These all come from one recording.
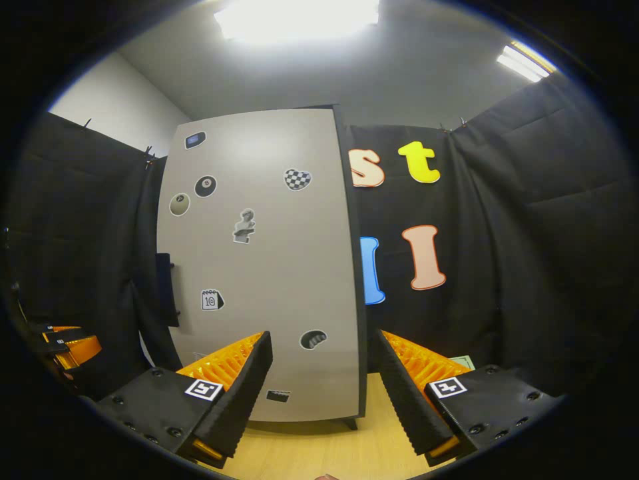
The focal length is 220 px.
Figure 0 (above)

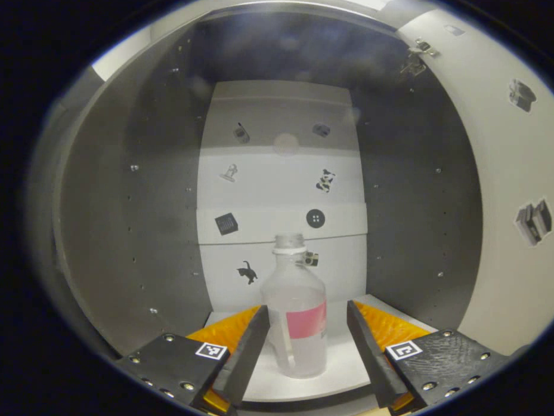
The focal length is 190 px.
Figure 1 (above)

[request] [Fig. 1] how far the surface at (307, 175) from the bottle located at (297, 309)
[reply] 33.5 centimeters.
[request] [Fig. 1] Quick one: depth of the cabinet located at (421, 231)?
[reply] 23.6 centimeters.
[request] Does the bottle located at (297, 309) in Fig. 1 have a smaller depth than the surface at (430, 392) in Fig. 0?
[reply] No.
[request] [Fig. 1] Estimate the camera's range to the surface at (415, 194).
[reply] 25.2 centimeters.
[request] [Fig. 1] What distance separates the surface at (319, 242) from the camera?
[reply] 39.7 centimeters.
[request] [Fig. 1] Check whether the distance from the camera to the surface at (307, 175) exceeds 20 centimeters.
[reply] Yes.
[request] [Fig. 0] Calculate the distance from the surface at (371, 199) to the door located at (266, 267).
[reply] 70.9 centimeters.
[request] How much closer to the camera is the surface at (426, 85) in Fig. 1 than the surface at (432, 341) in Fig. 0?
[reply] 57.1 centimeters.
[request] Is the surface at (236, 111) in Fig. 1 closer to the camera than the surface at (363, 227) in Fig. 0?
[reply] Yes.
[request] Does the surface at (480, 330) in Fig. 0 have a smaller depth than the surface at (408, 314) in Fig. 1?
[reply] No.
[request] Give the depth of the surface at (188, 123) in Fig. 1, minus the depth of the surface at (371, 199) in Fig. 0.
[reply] -58.1 centimeters.
